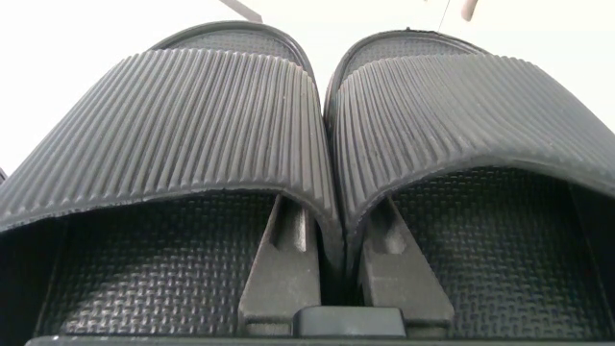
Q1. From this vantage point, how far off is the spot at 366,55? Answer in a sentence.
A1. In this image, the depth of the spot at 366,55 is roughly 131 mm.

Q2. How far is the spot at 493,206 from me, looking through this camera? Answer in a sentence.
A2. The camera depth at the spot at 493,206 is 100 mm.

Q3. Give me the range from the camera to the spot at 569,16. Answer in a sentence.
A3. The camera is separated from the spot at 569,16 by 345 mm.

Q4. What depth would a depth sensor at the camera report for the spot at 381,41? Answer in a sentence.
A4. From where the picture was taken, the spot at 381,41 is about 139 mm away.

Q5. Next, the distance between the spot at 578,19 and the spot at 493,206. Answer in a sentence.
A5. In the real scene, the spot at 578,19 and the spot at 493,206 are separated by 382 mm, point to point.

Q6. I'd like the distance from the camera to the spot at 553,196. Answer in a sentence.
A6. The distance between the camera and the spot at 553,196 comes out to 101 mm.

